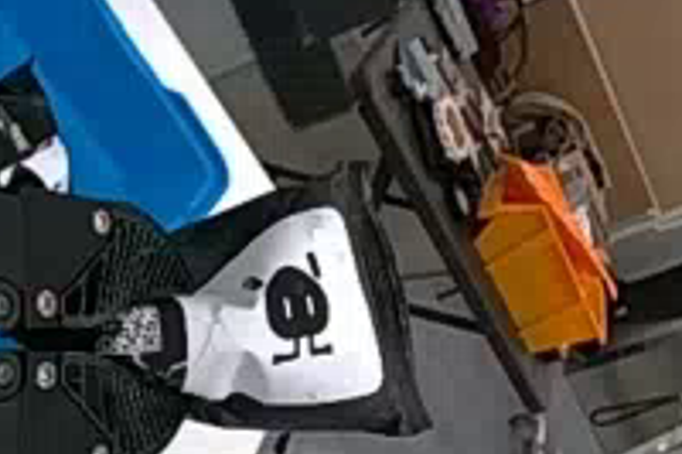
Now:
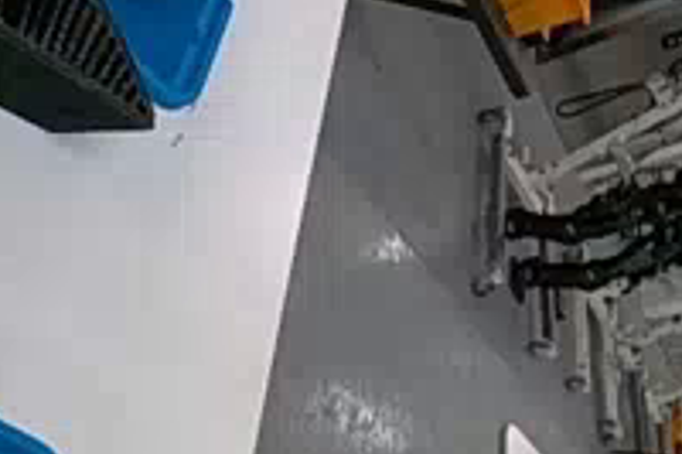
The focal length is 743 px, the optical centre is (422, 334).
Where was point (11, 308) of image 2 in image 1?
out of view
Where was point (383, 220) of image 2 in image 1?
out of view
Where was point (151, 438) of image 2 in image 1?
out of view
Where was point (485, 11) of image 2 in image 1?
[498, 329]
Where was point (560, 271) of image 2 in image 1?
out of view
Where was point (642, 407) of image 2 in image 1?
out of view
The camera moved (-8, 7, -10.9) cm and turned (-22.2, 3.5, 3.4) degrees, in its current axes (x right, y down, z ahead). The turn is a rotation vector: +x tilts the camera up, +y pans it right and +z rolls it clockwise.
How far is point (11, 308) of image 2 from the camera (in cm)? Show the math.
Match in image 1: out of view, so can't triangulate
Estimated depth ≈ 38.7 cm
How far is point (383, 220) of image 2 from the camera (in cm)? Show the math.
Match in image 1: out of view, so can't triangulate
Estimated depth ≈ 256.3 cm
